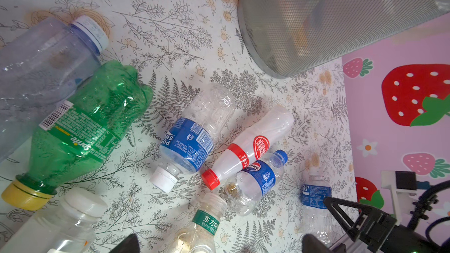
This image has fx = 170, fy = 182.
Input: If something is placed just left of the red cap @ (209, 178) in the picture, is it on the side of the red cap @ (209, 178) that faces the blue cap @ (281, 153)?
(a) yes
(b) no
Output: b
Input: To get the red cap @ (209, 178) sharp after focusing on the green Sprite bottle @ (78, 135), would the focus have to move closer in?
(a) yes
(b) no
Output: b
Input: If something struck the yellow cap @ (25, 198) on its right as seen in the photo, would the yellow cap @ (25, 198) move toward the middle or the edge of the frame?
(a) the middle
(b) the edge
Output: b
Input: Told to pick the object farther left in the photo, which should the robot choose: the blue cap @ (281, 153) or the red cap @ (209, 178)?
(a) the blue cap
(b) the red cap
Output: b
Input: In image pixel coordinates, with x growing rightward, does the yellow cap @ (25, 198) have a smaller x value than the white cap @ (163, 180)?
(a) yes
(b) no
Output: a
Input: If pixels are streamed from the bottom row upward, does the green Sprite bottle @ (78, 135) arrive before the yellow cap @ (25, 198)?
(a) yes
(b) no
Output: b
